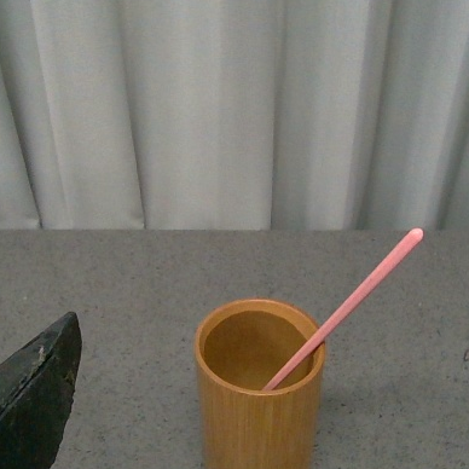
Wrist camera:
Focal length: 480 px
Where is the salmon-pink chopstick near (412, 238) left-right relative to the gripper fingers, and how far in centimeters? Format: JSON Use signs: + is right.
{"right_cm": 6.8}
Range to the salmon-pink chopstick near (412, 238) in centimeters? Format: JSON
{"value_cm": 20.0}
